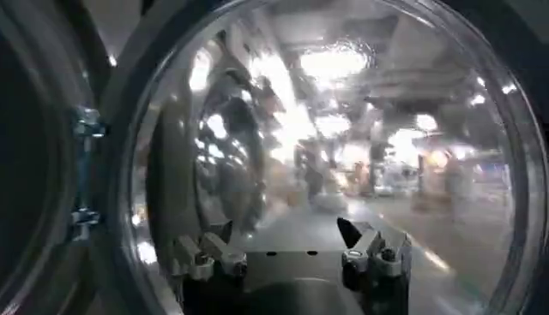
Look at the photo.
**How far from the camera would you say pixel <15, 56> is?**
30.3 cm

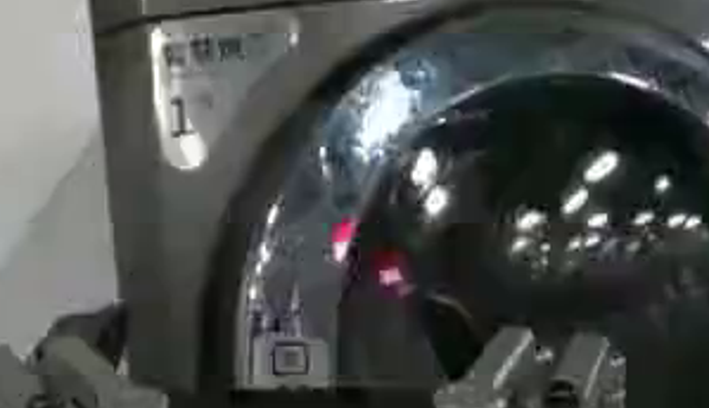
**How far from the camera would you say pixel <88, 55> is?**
137.7 cm

